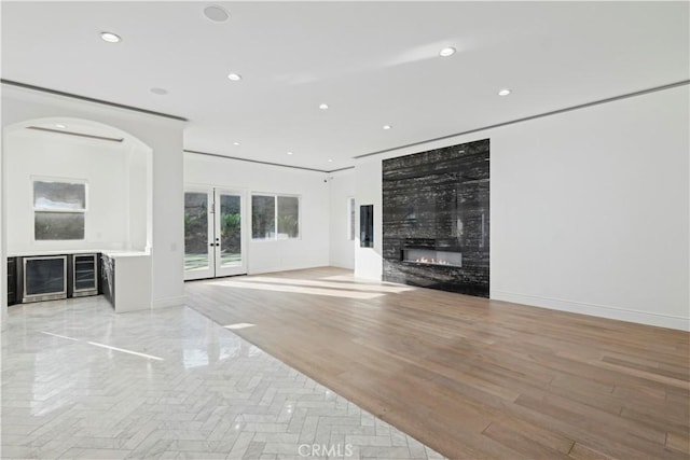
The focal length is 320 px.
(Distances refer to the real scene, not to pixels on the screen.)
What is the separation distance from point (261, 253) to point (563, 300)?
7149mm

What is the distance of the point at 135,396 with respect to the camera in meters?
2.54

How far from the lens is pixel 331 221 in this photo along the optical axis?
10805 mm

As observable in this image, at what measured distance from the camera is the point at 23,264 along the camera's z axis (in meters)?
5.32

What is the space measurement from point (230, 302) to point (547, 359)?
4713mm

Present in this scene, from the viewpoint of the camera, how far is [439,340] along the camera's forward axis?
3779 millimetres

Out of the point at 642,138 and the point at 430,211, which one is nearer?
the point at 642,138

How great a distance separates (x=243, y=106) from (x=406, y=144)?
3668mm

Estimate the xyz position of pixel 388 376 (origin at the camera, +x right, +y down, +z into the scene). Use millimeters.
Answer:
(391, 1312, 2885)

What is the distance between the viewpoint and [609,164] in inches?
181

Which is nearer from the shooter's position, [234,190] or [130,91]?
[130,91]

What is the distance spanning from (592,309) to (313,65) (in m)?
5.16

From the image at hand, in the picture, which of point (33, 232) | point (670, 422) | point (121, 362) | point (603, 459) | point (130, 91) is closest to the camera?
point (603, 459)

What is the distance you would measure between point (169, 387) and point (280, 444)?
1286mm

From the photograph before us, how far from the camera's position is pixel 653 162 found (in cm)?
427

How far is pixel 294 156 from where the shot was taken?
8180mm

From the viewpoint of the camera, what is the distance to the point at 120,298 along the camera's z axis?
16.1 feet

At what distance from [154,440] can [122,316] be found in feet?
11.2

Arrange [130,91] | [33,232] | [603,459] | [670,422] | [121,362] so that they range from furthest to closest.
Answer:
[33,232]
[130,91]
[121,362]
[670,422]
[603,459]

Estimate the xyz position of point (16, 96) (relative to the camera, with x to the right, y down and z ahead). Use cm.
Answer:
(-416, -169, 409)

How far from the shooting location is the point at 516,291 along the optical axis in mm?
5578

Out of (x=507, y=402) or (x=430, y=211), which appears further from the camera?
(x=430, y=211)

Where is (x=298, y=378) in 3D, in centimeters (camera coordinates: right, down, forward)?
(-41, 132, 285)
